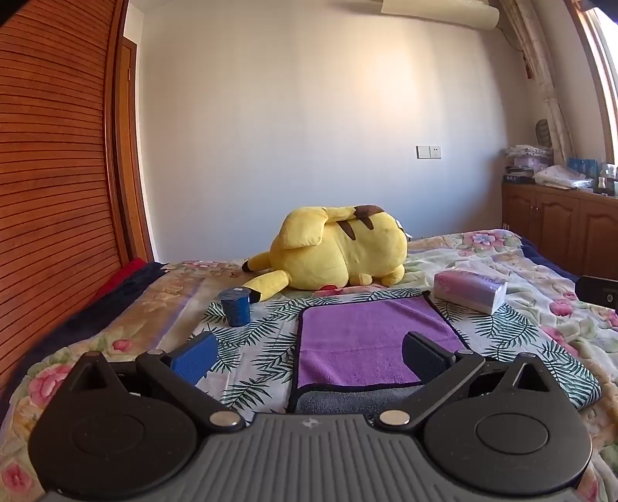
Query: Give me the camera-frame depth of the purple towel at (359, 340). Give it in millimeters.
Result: 458 millimeters.
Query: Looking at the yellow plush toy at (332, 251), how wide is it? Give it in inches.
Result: 8.1 inches.
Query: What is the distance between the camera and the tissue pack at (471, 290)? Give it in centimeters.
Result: 50.7 centimeters.
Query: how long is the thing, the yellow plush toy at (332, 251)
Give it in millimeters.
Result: 366 millimeters.
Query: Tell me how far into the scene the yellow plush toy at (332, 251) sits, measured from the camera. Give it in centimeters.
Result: 72.6 centimeters.
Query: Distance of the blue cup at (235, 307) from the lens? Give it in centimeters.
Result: 53.2 centimeters.
